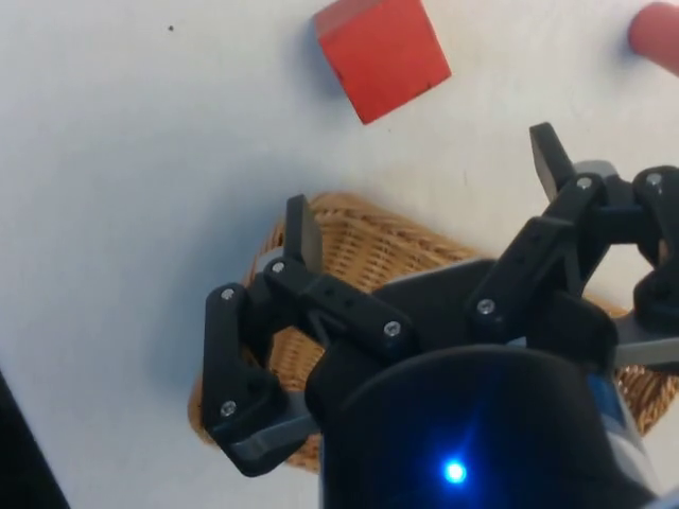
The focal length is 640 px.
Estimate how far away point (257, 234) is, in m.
0.415
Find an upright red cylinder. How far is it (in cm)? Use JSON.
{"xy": [656, 31], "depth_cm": 33.9}
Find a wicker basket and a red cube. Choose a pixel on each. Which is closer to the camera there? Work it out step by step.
Wicker basket: at (361, 243), depth ≈ 40.7 cm
Red cube: at (382, 53), depth ≈ 30.8 cm
Depths: 30.8 < 40.7
Closer: red cube
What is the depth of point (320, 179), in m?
0.397
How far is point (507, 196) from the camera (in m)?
0.413
